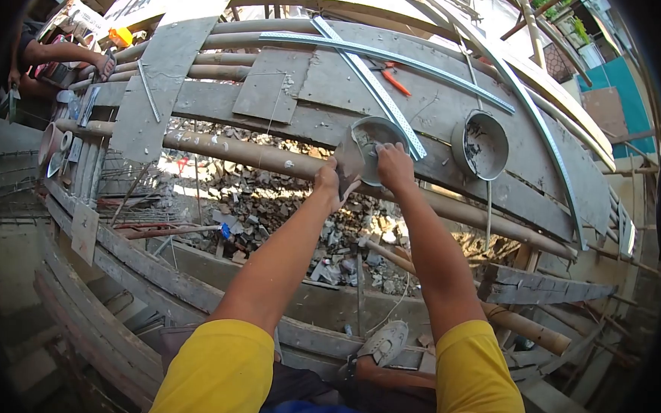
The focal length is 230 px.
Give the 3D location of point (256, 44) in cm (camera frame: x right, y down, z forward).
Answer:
(-23.1, -51.7, 57.6)

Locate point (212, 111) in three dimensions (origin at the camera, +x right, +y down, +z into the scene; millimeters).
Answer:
(-342, -278, 572)

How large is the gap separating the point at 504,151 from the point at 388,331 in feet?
2.218

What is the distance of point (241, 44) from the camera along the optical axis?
570mm

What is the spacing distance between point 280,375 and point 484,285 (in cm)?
63.6

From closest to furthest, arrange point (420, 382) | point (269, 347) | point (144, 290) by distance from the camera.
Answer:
point (269, 347), point (420, 382), point (144, 290)

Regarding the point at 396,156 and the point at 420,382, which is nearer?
the point at 420,382

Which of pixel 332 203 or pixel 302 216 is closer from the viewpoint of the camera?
pixel 302 216

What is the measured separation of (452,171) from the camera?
1.959 ft

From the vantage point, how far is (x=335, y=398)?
12.36 inches

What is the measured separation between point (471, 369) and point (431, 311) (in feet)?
0.380

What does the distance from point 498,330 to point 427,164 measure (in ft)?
2.535

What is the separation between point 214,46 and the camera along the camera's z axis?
57.2 cm

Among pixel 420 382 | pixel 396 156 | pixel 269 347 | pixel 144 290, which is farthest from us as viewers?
pixel 144 290

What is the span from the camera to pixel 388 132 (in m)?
0.591

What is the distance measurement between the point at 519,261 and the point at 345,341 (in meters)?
0.776

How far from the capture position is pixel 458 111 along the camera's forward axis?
584 mm

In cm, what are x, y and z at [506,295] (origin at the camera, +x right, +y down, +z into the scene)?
(59.9, 29.8, 56.9)

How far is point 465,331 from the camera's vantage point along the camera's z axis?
209mm

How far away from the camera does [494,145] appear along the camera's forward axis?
585 millimetres

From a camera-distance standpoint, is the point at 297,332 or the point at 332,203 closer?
the point at 332,203

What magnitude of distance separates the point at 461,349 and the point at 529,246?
787mm

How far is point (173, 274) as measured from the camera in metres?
0.564
